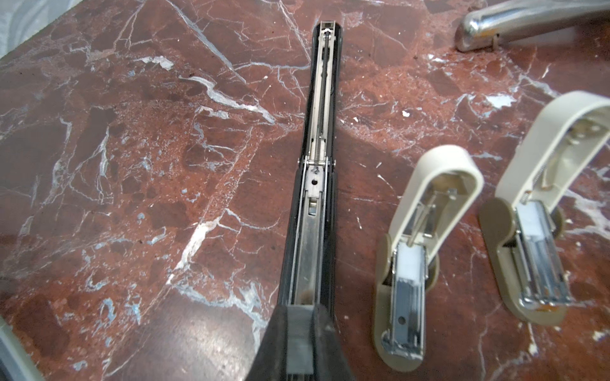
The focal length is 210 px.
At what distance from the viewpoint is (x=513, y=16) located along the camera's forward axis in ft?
0.591

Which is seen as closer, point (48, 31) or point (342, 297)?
point (342, 297)

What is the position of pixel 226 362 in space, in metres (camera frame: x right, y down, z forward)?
(-0.042, 0.096, 0.129)

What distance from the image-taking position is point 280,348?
0.225 ft

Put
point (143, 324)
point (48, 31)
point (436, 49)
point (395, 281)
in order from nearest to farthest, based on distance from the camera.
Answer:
point (395, 281) → point (143, 324) → point (436, 49) → point (48, 31)

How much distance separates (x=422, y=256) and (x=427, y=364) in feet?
0.188

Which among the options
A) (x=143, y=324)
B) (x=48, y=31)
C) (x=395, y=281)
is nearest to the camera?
(x=395, y=281)

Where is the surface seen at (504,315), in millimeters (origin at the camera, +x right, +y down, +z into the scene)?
(121, 67, 125)

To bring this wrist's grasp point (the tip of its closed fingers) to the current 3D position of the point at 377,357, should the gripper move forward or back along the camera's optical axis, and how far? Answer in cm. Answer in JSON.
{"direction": "forward", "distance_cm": 2.9}

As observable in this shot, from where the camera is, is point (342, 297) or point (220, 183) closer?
point (342, 297)

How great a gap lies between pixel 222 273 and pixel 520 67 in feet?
0.982

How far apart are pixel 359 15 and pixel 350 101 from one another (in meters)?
0.120

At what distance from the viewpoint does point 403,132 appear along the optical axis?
0.585 feet

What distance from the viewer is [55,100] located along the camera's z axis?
9.39 inches

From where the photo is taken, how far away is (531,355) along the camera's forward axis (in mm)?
117

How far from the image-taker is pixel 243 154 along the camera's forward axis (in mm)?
186

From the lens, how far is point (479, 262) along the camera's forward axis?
136 mm

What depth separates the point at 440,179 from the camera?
9.1cm

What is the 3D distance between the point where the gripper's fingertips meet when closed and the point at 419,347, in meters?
0.069

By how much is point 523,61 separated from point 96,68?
44.5cm

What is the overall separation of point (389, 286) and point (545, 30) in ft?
0.831

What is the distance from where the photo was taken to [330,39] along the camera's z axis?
192 mm

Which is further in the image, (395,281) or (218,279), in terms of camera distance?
(218,279)

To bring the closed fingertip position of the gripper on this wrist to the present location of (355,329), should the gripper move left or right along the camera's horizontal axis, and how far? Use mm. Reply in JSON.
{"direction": "right", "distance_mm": 36}

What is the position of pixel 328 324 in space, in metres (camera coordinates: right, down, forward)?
(0.011, 0.045, 0.078)

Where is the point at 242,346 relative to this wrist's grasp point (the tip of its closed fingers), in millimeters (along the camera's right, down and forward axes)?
(-33, 39, 37)

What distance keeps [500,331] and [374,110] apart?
164 mm
